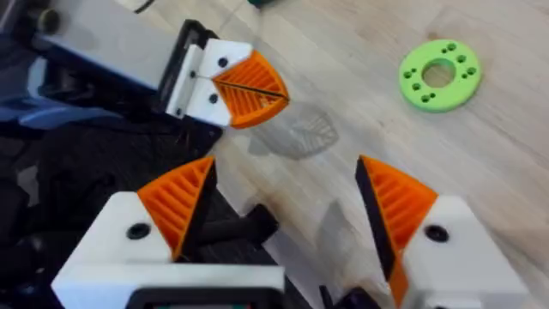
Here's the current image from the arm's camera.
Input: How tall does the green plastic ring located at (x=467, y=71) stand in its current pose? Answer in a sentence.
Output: The green plastic ring located at (x=467, y=71) stands 2.1cm high.
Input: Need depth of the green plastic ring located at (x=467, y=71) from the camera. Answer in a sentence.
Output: The green plastic ring located at (x=467, y=71) sits 37.4cm from the camera.
